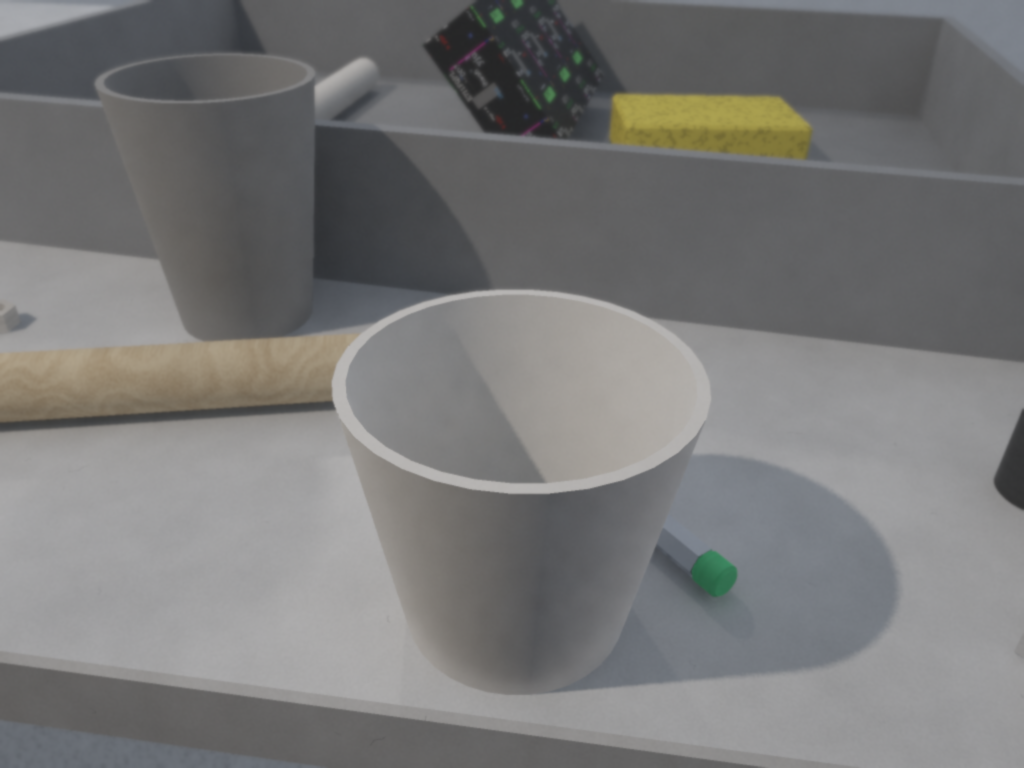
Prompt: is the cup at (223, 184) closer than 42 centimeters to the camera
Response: yes

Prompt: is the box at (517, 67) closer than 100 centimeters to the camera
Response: yes

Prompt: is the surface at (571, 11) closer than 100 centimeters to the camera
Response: yes

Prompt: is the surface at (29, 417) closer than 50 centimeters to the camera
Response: yes

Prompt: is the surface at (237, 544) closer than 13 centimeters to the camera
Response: no

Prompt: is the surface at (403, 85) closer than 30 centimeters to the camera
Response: no

